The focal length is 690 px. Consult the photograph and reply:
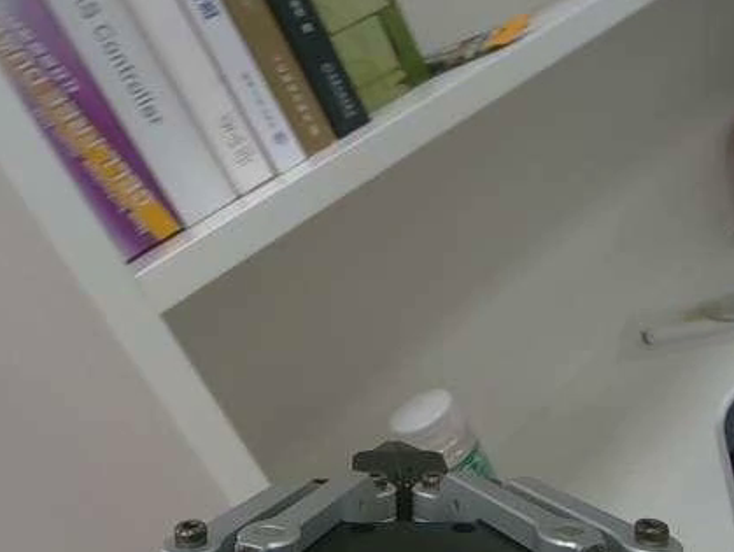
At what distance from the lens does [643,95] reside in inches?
30.39

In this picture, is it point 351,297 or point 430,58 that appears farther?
point 351,297

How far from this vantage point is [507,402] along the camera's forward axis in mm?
668

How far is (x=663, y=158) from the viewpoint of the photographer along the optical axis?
78.7 centimetres

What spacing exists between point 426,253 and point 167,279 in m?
0.377

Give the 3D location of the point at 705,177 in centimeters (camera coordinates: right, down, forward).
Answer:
(40.2, -11.7, 82.5)

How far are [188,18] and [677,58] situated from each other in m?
0.659

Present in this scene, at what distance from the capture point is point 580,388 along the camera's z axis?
2.283 ft

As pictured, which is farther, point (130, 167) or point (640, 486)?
point (640, 486)

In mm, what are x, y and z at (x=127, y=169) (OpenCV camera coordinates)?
(-111, -49, 318)

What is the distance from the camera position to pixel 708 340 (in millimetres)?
659

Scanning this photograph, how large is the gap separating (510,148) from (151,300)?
0.481 metres

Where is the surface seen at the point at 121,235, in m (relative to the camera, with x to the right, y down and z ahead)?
(-0.113, -0.019, 0.316)

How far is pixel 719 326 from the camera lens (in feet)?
2.146

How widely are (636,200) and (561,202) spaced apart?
0.381 ft

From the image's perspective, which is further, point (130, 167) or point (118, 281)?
point (130, 167)

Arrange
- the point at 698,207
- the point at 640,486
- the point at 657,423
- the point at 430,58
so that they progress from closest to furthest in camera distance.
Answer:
the point at 430,58 < the point at 640,486 < the point at 657,423 < the point at 698,207

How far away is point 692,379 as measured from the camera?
0.627 m

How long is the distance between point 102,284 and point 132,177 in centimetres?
8.2

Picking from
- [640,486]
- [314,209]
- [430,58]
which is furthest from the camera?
[640,486]

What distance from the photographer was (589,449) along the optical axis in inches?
23.87

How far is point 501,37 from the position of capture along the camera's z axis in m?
0.398

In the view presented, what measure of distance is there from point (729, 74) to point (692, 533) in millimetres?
614
